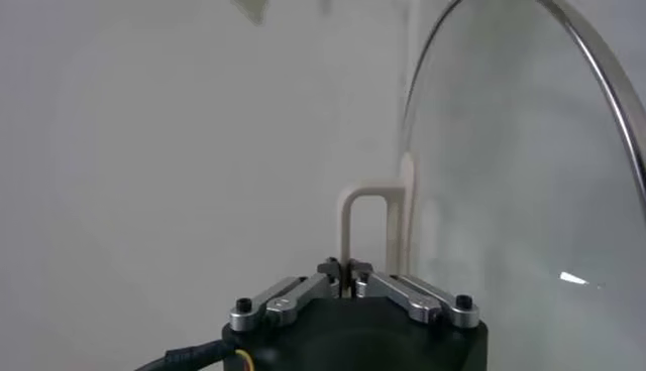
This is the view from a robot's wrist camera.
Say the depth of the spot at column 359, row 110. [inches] 22
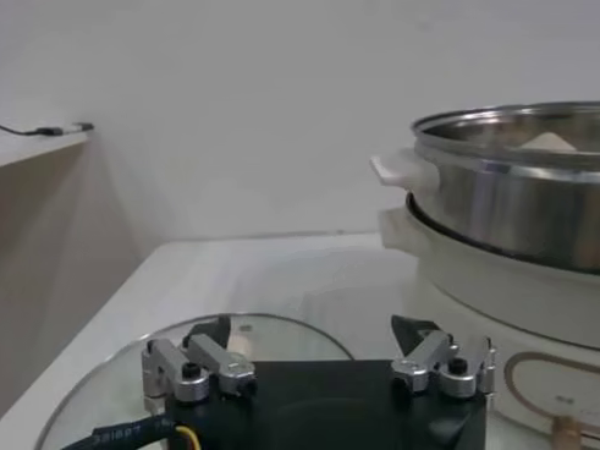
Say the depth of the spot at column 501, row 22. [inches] 23
